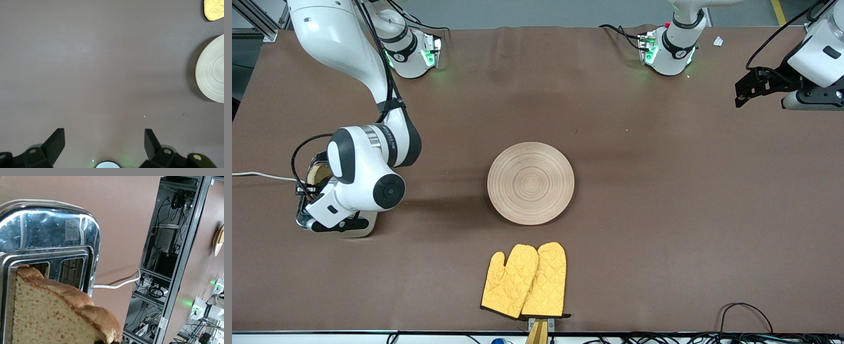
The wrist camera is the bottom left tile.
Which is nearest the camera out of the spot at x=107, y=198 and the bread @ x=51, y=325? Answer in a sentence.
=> The bread @ x=51, y=325 is closest.
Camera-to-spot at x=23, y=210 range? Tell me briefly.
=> 196 mm, roughly.
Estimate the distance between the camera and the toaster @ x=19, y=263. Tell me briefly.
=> About 204 mm.
